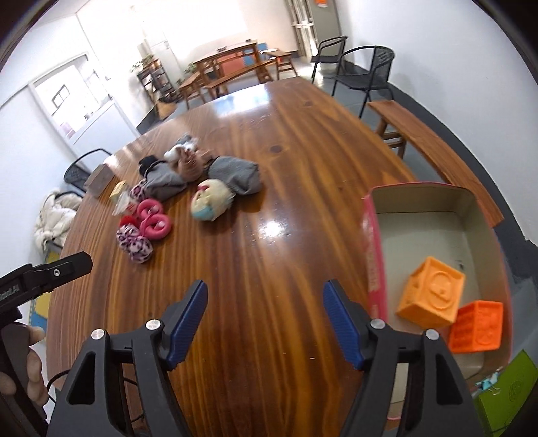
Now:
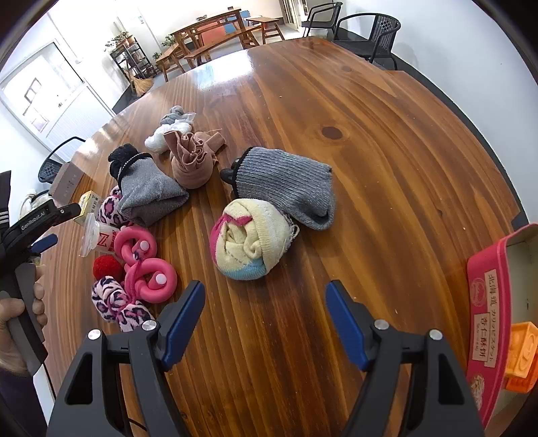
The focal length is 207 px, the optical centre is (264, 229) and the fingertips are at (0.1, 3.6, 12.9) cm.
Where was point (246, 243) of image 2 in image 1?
[204, 197]
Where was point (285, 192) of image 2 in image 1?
[229, 176]
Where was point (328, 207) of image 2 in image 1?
[247, 182]
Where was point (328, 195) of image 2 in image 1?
[247, 176]
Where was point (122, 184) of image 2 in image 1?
[148, 176]
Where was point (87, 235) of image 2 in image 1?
[119, 204]
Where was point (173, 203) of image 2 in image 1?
[176, 188]
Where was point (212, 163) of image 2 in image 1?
[202, 168]
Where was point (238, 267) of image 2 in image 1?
[199, 210]
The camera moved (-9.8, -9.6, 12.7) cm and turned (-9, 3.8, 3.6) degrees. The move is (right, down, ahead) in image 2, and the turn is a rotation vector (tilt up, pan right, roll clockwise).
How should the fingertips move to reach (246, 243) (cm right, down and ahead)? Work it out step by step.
In image 1: (204, 197)
Lens distortion: small
Without the rotation = (204, 197) rotated by (9, -3.8, -3.6) degrees = (183, 166)
Disparity in y = 166 - 243 = -77 px
Pixels from centre = 166 - 229 = -63 px
Depth = (focal length * move down - pixels from centre * move ahead) / disparity = (207 * (-9.6) - (-63) * 12.7) / (-77) = (-1987.2 - (-800.1)) / (-77) = -1187.1 / (-77) = 15.4 cm
Right of the camera = (x - centre x) * depth / focal length = (246 - 264) * 15.4 / 207 = -1.3 cm
Down from the camera = (y - centre y) * depth / focal length = (243 - 229) * 15.4 / 207 = 1.0 cm
Offset = (right, down, depth) - fingertips = (-1.3, 1.0, 15.4) - (0.1, 3.6, 12.9) = (-1.4, -2.6, 2.5) cm
Would the fingertips close on that exact spot? no
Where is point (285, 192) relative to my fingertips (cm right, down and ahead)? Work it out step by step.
In image 1: (229, 176)
Lens distortion: small
Without the rotation = (229, 176) rotated by (9, -3.8, -3.6) degrees = (208, 142)
Disparity in x = 208 - 285 = -77 px
Pixels from centre = 208 - 264 = -56 px
Depth = (focal length * move right - pixels from centre * move ahead) / disparity = (207 * (-9.8) - (-56) * 12.7) / (-77) = (-2028.6 - (-711.2)) / (-77) = -1317.4 / (-77) = 17.1 cm
Right of the camera = (x - centre x) * depth / focal length = (285 - 264) * 17.1 / 207 = 1.7 cm
Down from the camera = (y - centre y) * depth / focal length = (192 - 229) * 17.1 / 207 = -3.1 cm
Offset = (right, down, depth) - fingertips = (1.7, -3.1, 17.1) - (0.1, 3.6, 12.9) = (1.6, -6.7, 4.2) cm
Would the fingertips close on that exact spot? no
